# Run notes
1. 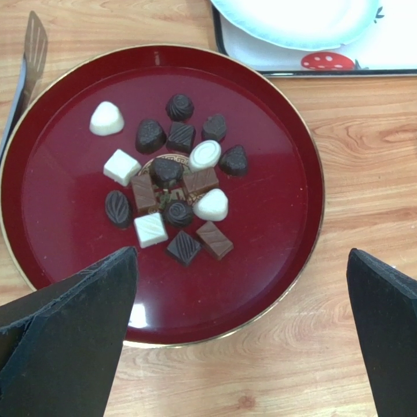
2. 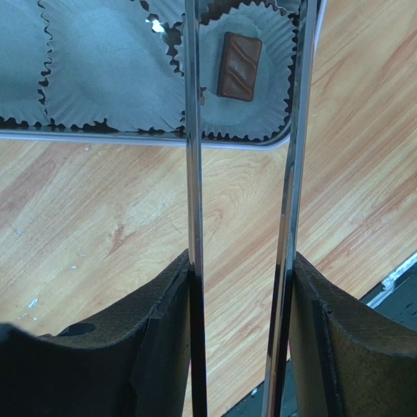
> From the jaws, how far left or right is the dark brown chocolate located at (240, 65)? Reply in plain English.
It's 2 millimetres to the left.
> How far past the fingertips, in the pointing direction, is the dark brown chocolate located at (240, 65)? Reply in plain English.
111 millimetres from the fingertips.
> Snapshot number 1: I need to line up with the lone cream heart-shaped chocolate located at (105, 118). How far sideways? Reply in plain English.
Approximately 137 millimetres to the left.
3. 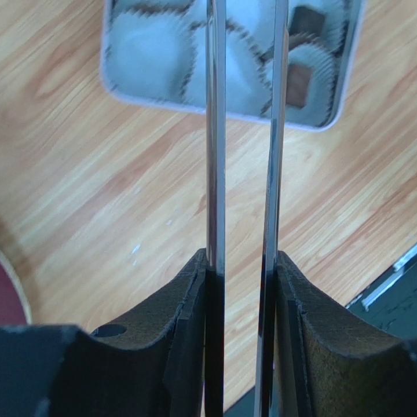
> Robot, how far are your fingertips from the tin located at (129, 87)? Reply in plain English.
I'd put it at 191 millimetres.
